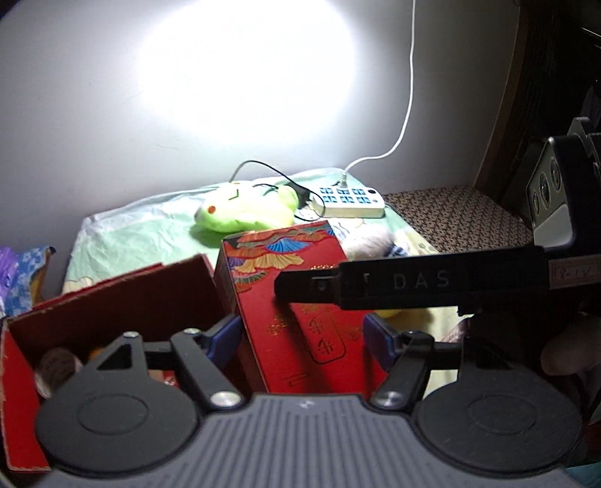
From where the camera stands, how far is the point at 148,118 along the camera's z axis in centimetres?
53.4

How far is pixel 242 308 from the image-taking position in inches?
6.34

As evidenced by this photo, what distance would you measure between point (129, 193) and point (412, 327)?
726 mm

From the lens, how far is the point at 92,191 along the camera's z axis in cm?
55.2

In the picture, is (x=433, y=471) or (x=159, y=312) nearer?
(x=433, y=471)

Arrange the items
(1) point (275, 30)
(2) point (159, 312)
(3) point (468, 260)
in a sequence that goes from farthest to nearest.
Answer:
1. (1) point (275, 30)
2. (2) point (159, 312)
3. (3) point (468, 260)

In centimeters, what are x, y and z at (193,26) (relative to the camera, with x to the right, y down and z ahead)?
(-26.7, -51.2, 44.5)

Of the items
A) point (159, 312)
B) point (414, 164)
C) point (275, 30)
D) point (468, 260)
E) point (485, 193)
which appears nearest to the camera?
point (468, 260)

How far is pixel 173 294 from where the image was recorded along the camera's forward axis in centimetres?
32.7

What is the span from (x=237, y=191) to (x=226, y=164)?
21.4 centimetres

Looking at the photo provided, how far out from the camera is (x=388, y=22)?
0.64 metres

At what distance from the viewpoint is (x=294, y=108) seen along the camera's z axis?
71.0cm

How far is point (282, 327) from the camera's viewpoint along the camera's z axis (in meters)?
0.16

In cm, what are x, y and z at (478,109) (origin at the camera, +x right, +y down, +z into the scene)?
(87.0, -72.1, 110.8)

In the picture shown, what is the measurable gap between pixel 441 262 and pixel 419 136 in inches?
44.12

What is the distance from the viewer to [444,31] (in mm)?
741

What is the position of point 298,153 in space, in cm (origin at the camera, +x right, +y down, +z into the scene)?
(-3.4, -29.0, 80.6)

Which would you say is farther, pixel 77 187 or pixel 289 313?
pixel 77 187

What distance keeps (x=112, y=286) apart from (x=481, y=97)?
159.3 cm

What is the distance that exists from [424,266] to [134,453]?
107mm

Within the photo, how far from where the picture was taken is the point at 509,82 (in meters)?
1.11

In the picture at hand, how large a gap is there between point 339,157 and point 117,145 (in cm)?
67.4

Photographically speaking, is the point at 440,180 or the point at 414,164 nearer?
the point at 414,164
